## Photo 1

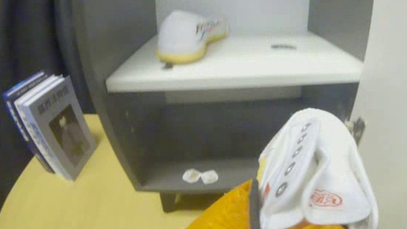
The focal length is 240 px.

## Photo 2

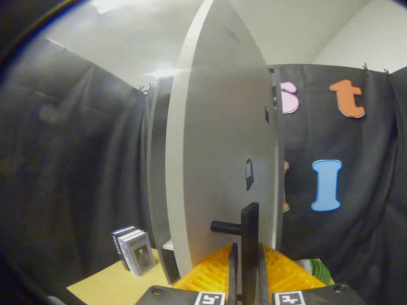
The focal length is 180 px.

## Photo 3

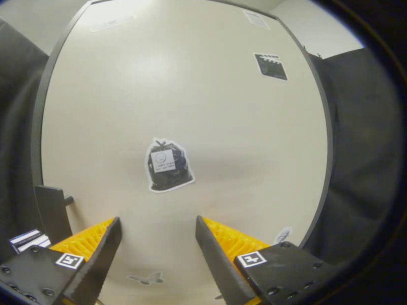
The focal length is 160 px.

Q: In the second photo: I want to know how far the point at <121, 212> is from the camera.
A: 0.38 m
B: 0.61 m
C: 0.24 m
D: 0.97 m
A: D
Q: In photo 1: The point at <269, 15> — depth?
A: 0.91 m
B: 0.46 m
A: B
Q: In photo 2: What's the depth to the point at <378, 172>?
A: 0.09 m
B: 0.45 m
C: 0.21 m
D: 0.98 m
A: B
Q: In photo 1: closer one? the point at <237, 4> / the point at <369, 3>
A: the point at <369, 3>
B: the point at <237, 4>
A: A
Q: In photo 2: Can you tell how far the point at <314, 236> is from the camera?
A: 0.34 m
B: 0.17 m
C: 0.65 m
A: C
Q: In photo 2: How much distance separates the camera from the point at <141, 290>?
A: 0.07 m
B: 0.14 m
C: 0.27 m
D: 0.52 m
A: D
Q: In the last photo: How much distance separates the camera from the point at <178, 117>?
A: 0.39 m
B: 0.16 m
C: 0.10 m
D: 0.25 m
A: B
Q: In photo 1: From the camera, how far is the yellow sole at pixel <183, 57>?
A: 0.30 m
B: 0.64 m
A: A
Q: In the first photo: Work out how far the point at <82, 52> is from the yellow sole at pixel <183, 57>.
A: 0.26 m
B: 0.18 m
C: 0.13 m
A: C
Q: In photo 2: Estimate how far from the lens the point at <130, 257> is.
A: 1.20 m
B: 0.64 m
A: B
